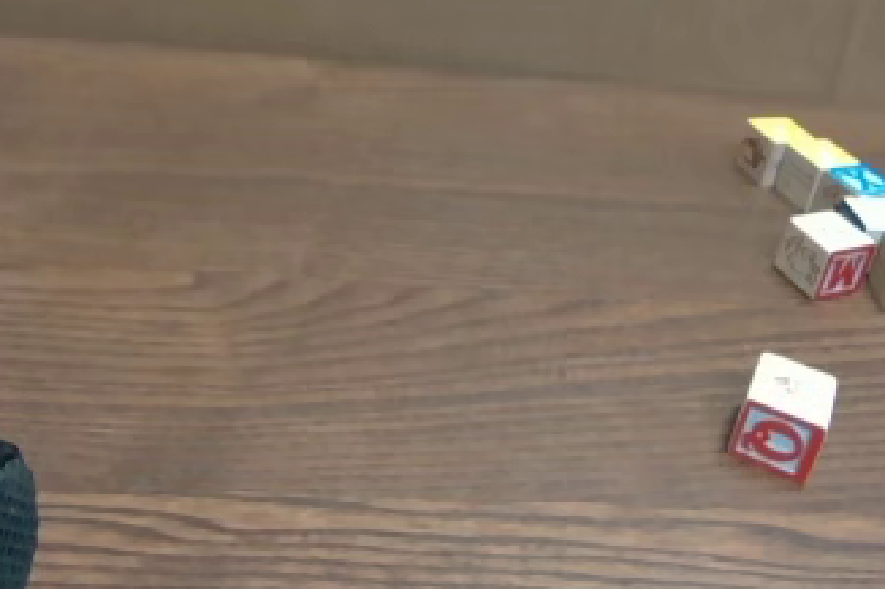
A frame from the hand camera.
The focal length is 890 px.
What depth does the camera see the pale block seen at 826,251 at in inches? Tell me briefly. Around 16.2 in.
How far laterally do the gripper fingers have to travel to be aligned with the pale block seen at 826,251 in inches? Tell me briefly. I'd say 6.3 in to the right.
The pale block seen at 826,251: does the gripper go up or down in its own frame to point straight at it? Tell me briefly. It's down in the gripper's frame.
